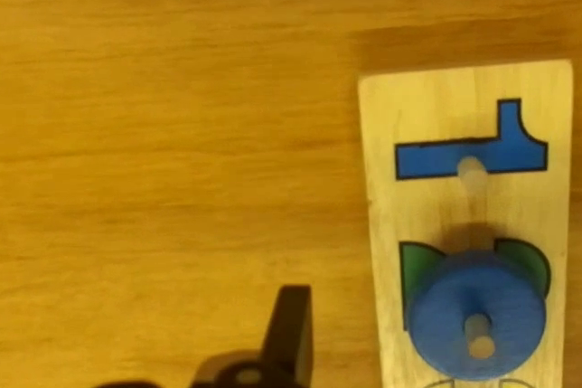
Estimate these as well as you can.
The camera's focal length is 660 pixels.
(1) Does the blue disc at <475, 285> measure wider than 6 centimetres across?
a) Yes b) No
Solution: b
(2) If I'm looking through this camera, how far away is the wooden board at <431, 107>?
a) 32 centimetres b) 5 centimetres c) 9 centimetres d) 17 centimetres
Solution: d
(3) Can you tell how far the blue disc at <475, 285> is from the camera?
a) 57 centimetres b) 17 centimetres c) 104 centimetres d) 31 centimetres
Solution: b
